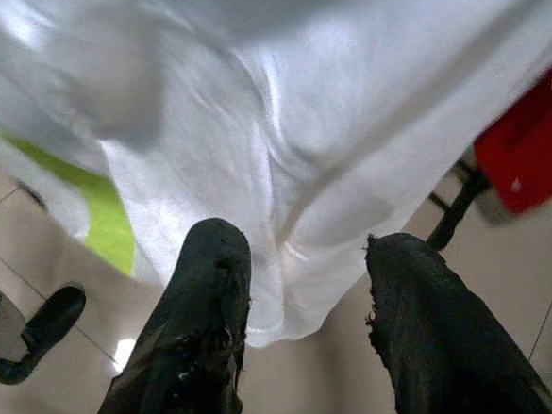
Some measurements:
Q: What depth does the camera see the surface at column 543, row 319 at? (Unit: millimeters)
A: 875 millimetres.
Q: If you measured from the camera, would the surface at column 437, row 228 or the surface at column 80, row 292 be closer?
A: The surface at column 80, row 292.
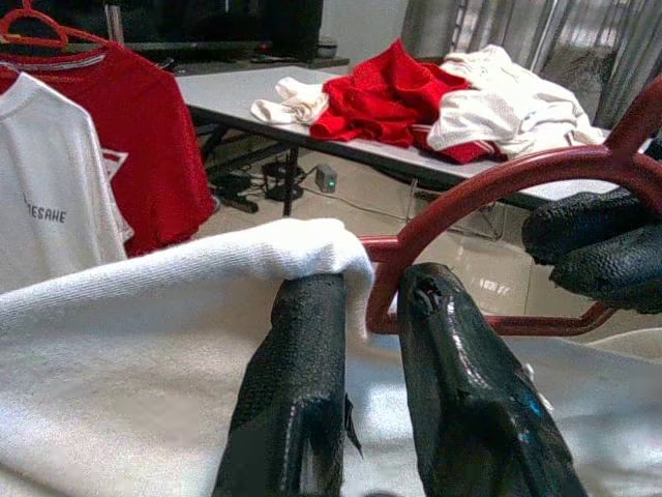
Q: What depth does the camera see the surface at column 169, row 379 at? (Unit: millimeters)
A: 110 millimetres.
Q: If you measured from the camera, would the surface at column 212, row 344 or the surface at column 479, row 55 be closer?
A: The surface at column 212, row 344.
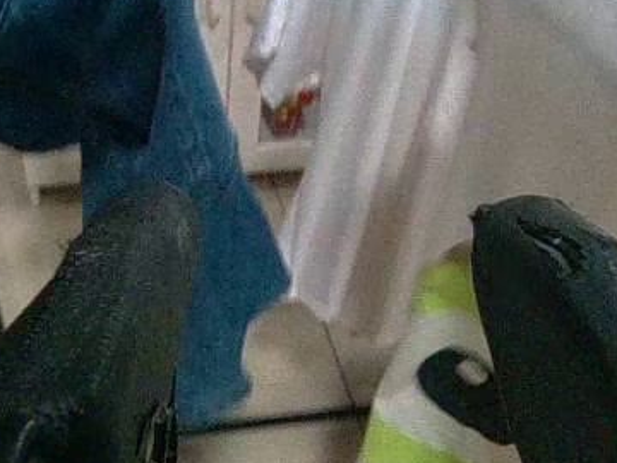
Q: What depth does the camera see the surface at column 494, row 283 at? (Unit: millimeters)
A: 94 millimetres.
Q: If you measured from the camera, would the surface at column 122, row 0 or the surface at column 437, row 194 be closer?
A: The surface at column 122, row 0.
